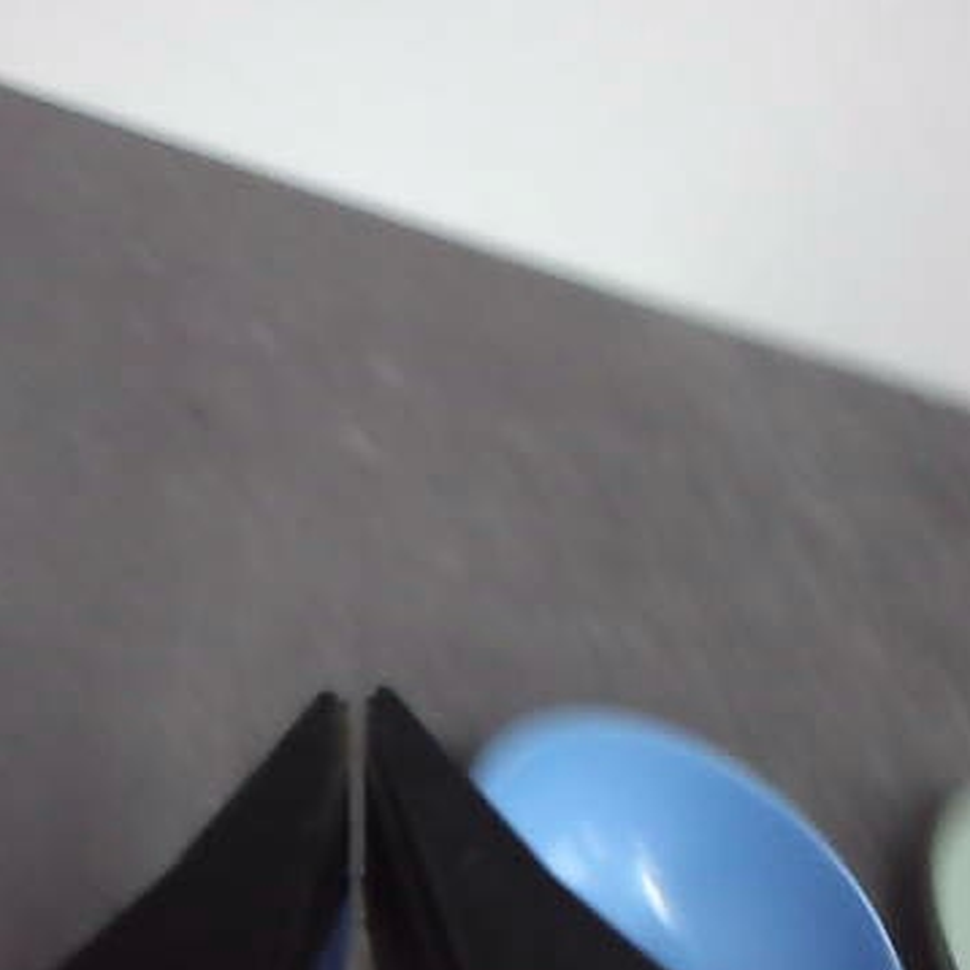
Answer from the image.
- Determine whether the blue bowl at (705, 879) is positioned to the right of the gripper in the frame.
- Yes.
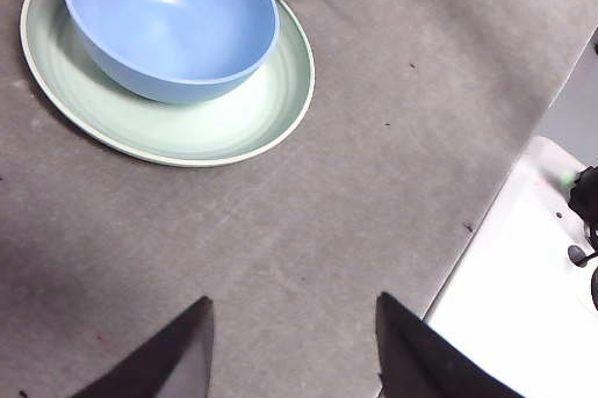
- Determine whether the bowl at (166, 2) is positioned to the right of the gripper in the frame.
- No.
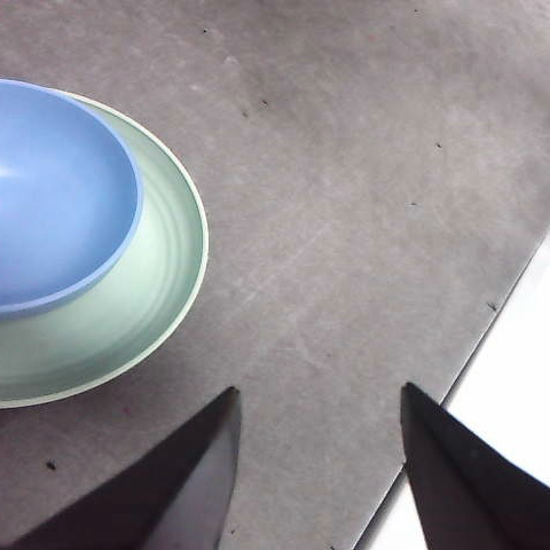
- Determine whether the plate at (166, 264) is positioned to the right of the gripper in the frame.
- No.
